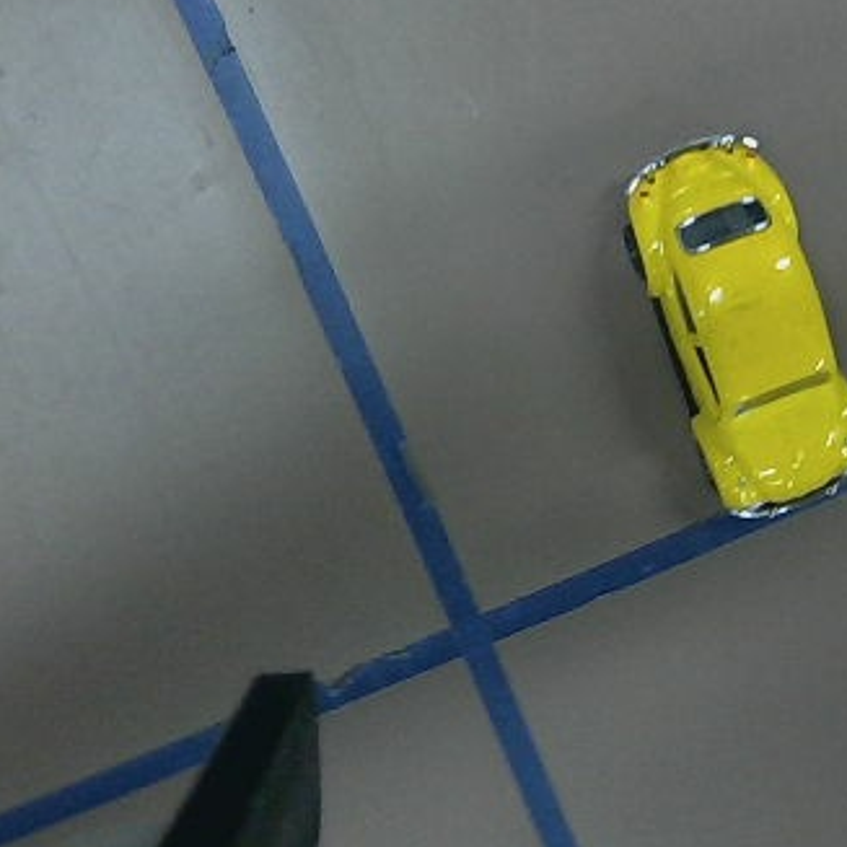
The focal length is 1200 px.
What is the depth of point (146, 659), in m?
0.36
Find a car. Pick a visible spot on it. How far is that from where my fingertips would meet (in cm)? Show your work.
Where the fingertips would meet: pixel (672, 703), depth ≈ 16.0 cm
Car: pixel (713, 244), depth ≈ 33.1 cm
Forward = object depth - fingertip depth = 33.1 - 16.0 = 17.1 cm
Right of the fingertips ≈ 2.4 cm
Down from the fingertips ≈ -6.5 cm
Total distance = √(forward² + right² + down²) = √(17.1² + 2.4² + (-6.5)²) = 18.5 cm
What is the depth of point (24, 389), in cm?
35.1
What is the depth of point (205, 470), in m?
0.36
